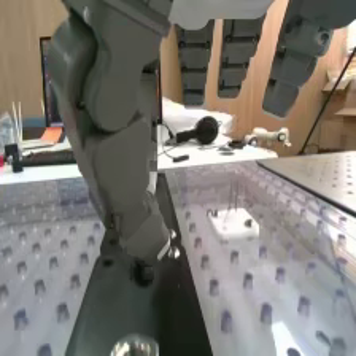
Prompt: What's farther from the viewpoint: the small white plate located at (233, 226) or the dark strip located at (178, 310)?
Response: the small white plate

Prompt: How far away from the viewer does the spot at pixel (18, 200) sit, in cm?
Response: 30.3 cm

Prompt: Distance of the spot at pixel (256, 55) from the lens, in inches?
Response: 98.8 in

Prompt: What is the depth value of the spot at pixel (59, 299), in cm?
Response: 14.3 cm

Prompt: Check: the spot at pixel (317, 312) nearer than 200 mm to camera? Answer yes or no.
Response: yes

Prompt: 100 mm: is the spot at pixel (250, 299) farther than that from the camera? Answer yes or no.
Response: yes

